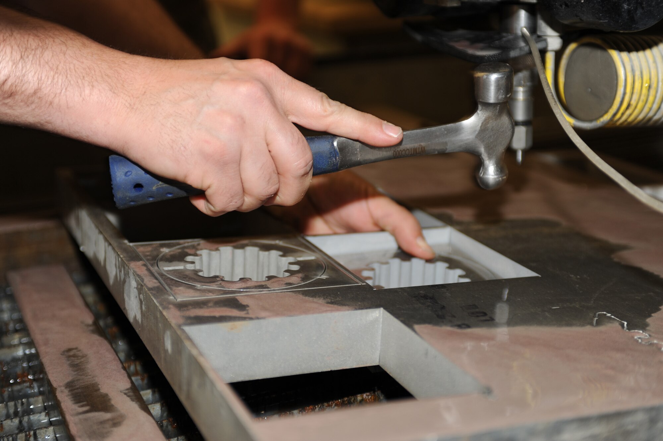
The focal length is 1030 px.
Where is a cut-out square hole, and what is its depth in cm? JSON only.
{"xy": [330, 351], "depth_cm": 65.1}
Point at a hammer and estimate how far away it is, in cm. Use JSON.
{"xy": [354, 152], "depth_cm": 71.0}
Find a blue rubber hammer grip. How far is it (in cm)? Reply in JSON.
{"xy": [164, 189], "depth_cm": 69.4}
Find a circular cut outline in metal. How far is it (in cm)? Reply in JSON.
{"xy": [242, 285], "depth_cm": 69.7}
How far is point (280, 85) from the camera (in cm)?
68.6
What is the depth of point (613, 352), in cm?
61.5
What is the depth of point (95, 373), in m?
0.69
